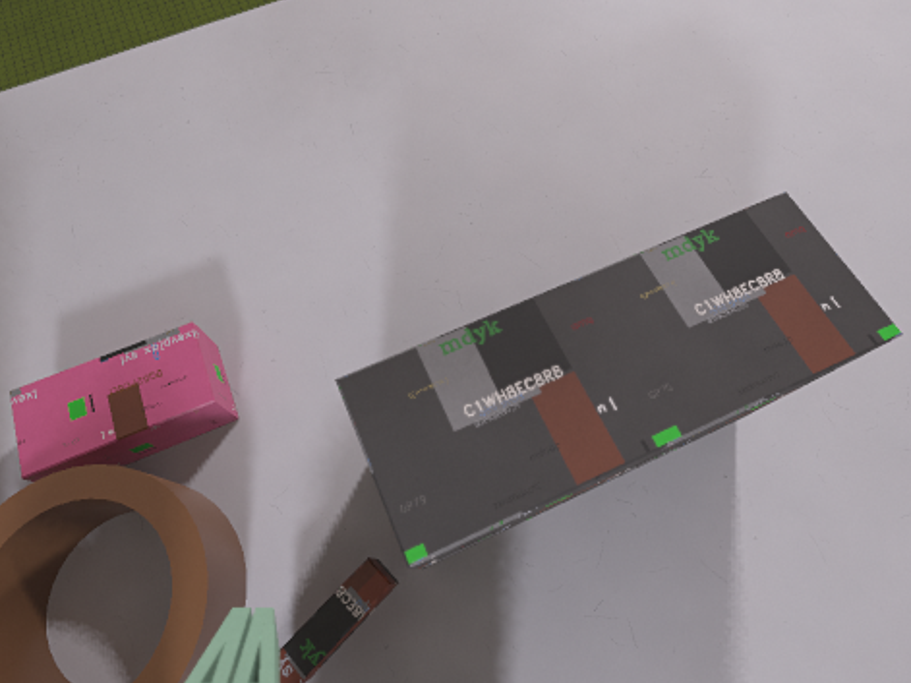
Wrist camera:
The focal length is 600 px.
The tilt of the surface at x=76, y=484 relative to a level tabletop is 0 deg.
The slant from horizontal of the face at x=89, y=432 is 0 deg.
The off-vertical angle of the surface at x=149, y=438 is 1 deg.
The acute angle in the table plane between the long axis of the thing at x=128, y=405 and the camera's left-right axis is 24 deg.
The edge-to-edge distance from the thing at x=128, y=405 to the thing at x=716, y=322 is 7.0 cm.
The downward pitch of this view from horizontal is 69 deg.
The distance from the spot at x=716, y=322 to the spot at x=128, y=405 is 24.0 cm.
